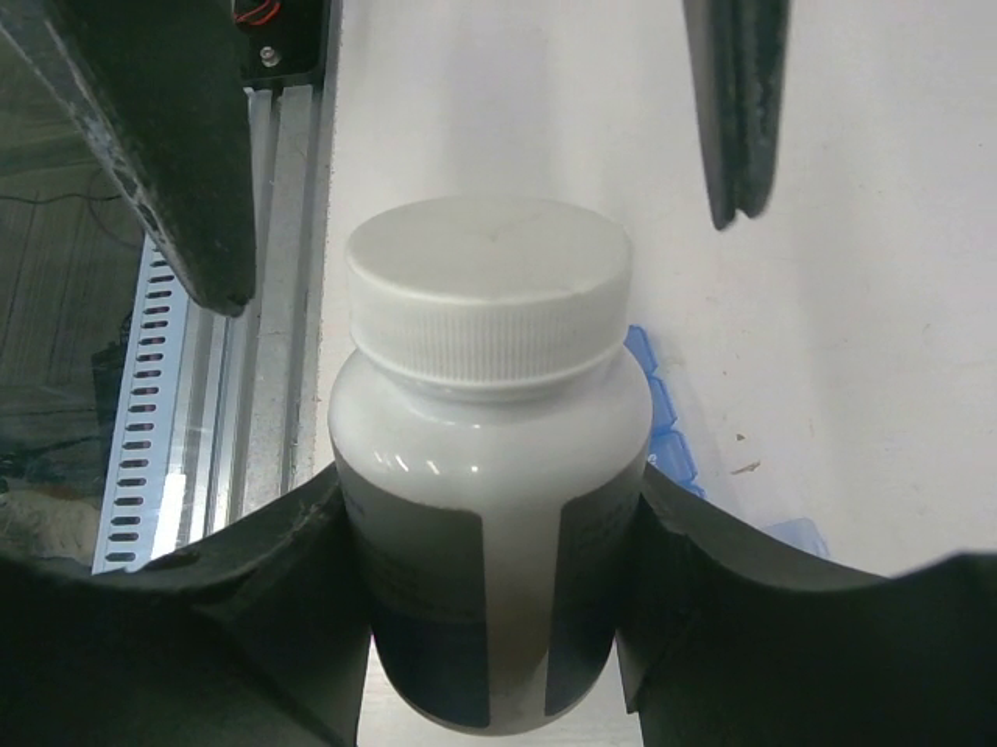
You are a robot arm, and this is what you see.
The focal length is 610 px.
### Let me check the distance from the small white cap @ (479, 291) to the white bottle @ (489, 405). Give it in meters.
About 0.015 meters.

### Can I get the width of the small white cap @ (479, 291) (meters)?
About 0.034 meters.

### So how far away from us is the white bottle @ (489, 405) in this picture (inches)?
About 3.0 inches.

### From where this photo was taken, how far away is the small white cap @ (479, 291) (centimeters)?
About 6.9 centimeters.

